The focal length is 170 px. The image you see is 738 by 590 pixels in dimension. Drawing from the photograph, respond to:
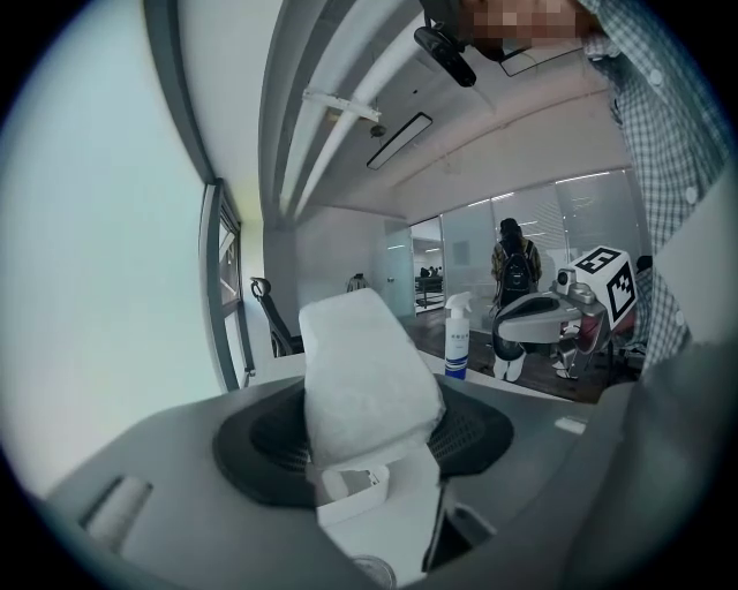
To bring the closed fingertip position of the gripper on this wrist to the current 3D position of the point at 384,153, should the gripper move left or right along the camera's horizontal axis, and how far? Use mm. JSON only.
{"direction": "right", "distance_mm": 208}

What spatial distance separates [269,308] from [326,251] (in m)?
2.156

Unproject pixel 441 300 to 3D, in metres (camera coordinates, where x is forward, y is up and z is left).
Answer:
(4.167, -0.169, -1.787)

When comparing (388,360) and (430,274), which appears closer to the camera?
(388,360)

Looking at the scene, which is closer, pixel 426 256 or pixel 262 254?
pixel 262 254

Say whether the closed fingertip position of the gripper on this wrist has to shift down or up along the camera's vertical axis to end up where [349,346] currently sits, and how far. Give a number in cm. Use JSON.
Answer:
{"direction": "up", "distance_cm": 2.7}

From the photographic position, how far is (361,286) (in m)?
2.727

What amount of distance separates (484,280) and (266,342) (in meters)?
3.512

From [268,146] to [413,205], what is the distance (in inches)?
141.69

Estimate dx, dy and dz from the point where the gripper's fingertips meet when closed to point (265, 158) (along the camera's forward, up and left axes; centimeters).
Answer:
(86.7, 105.0, 77.1)

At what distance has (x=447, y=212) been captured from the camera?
328.9 centimetres

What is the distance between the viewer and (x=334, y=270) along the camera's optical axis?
3.269 m

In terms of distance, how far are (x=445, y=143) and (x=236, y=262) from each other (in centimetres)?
365.7

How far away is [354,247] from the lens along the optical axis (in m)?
3.455

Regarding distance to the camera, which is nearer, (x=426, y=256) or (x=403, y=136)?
(x=403, y=136)

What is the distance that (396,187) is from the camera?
152.35 inches

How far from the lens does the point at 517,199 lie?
208.7cm

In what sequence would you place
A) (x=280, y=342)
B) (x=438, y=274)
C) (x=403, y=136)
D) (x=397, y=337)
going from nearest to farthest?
1. (x=397, y=337)
2. (x=280, y=342)
3. (x=403, y=136)
4. (x=438, y=274)

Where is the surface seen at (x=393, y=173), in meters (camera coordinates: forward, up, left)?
(3.288, 2.583, -0.520)

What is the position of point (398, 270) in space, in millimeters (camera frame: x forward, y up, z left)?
(4011, 545, -674)

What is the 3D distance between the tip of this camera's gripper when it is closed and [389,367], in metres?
0.042

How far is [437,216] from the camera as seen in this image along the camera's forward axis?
345.8 cm

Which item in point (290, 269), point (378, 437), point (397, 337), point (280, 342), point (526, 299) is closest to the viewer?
point (378, 437)

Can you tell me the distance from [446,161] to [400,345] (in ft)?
13.639

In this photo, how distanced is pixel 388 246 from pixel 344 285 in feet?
4.534

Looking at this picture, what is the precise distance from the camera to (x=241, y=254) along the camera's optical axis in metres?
1.658

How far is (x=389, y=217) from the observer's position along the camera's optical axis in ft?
12.616
